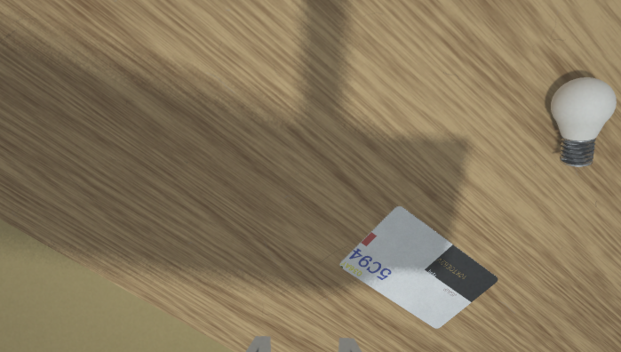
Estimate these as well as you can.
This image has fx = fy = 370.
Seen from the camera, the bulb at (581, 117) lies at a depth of 6.4 inches.
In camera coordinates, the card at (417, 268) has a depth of 8.9 inches.
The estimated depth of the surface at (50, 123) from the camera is 7.4 inches.
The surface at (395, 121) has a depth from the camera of 7.4 inches.
